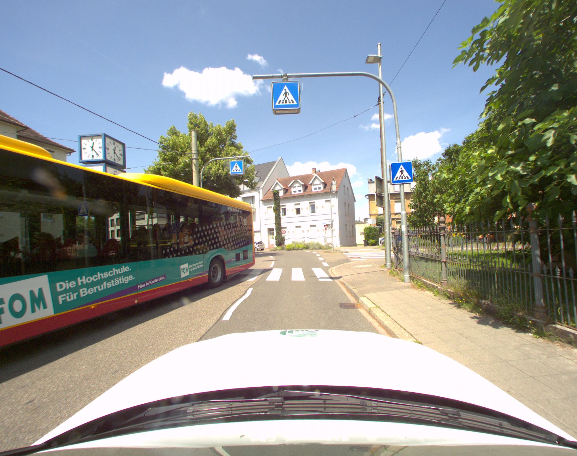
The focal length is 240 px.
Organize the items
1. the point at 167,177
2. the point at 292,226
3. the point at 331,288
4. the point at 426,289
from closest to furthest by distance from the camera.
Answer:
the point at 426,289 < the point at 167,177 < the point at 331,288 < the point at 292,226

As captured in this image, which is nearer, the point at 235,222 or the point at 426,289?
the point at 426,289

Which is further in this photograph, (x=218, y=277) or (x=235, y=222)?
(x=235, y=222)

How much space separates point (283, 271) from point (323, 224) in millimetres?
26785

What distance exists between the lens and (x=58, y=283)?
370cm

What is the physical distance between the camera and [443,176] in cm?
634

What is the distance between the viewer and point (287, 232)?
40243 mm

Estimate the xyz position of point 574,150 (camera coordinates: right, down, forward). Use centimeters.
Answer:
(333, -88, 274)

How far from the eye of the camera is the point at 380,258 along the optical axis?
51.8 feet

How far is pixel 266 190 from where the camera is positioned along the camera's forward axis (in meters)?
43.6

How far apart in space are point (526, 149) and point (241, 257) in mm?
8615

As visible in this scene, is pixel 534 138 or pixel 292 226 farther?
pixel 292 226

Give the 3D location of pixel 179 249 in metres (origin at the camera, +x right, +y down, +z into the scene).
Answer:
(-2.82, 0.56, 6.42)

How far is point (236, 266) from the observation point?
9.25m

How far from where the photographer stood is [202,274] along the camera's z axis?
712 cm

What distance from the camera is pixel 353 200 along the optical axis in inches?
1793

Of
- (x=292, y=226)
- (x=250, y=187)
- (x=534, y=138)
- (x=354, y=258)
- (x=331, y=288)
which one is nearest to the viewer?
(x=534, y=138)

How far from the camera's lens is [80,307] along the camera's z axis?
13.0 feet

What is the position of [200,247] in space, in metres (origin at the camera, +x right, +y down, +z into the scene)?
(-2.57, 0.58, 7.19)

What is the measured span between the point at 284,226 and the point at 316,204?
6.60m

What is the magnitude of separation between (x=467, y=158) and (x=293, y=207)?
35.8 meters

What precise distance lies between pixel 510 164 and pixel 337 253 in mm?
17543

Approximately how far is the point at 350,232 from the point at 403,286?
123 feet
